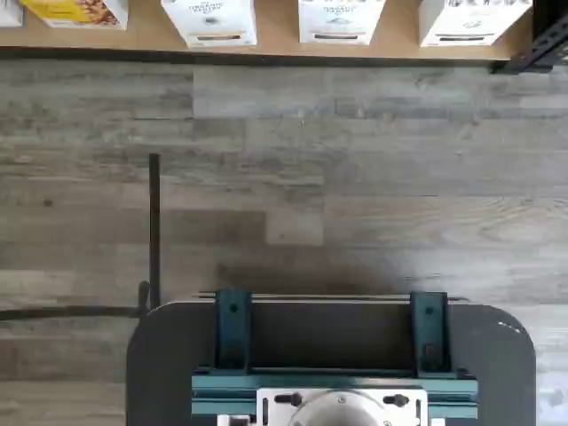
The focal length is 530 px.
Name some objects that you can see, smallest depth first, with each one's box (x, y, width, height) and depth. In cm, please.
- white cardboard box: [419, 0, 113, 47]; 80.3 cm
- white cardboard box: [299, 0, 86, 44]; 81.6 cm
- white cardboard box: [162, 0, 94, 48]; 82.1 cm

